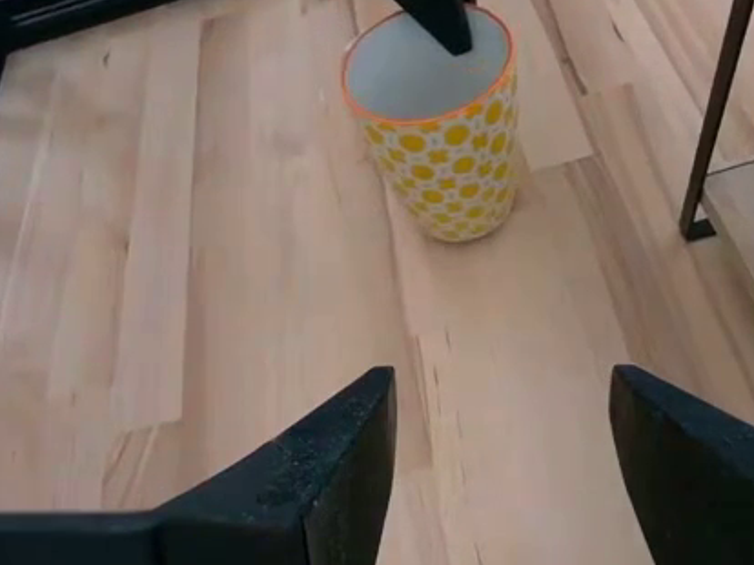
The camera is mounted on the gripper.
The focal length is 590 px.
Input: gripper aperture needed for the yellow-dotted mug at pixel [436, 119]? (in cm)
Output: I'd say 8.0 cm.
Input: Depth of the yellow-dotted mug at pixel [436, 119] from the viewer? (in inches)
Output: Depth: 10.4 in.
